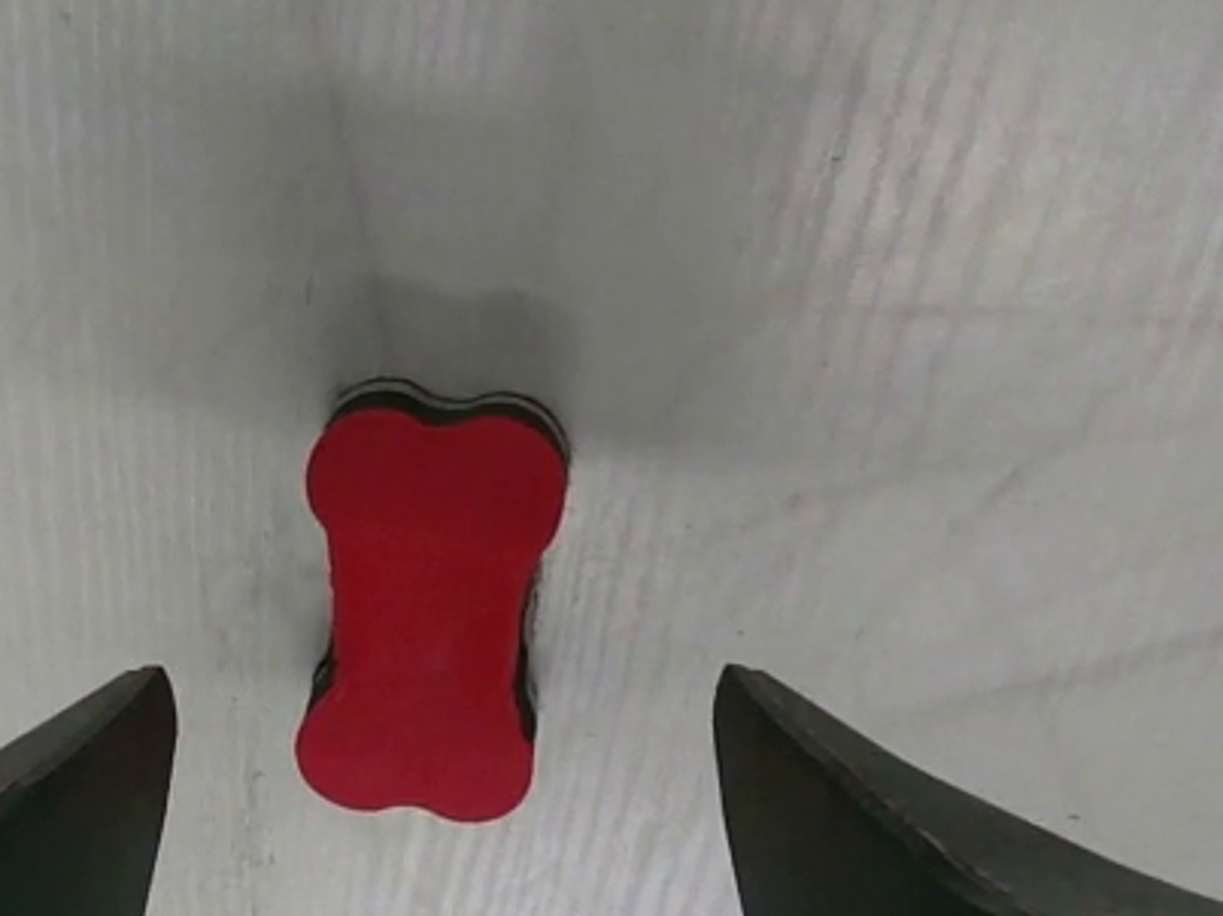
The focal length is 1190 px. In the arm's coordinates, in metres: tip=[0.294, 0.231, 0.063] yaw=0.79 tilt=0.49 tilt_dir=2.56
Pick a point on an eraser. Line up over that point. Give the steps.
Eraser: pixel (426, 617)
Spot straight below the gripper: (465, 595)
Gap right in the image ~ -0.006 m
Gap up in the image ~ -0.005 m
Image right, in the arm's axes = (cos(yaw), sin(yaw)) = (cos(0.79), sin(0.79)) = (0.704, 0.710)
Image up, in the arm's axes = (-sin(yaw), cos(yaw)) = (-0.710, 0.704)
Move = gap right * image right + gap up * image up = -0.006 * (0.704, 0.710) + (-0.005) * (-0.710, 0.704) = (-0.001, -0.008) m
Target = tip + move = (0.294, 0.231) + (-0.001, -0.008) = (0.293, 0.223) m
Distance to move = sqrt((-0.001)**2 + (-0.008)**2) = 0.008 m
Lined up before moving (within 0.02 m)? 0.008 < 0.02, so yes
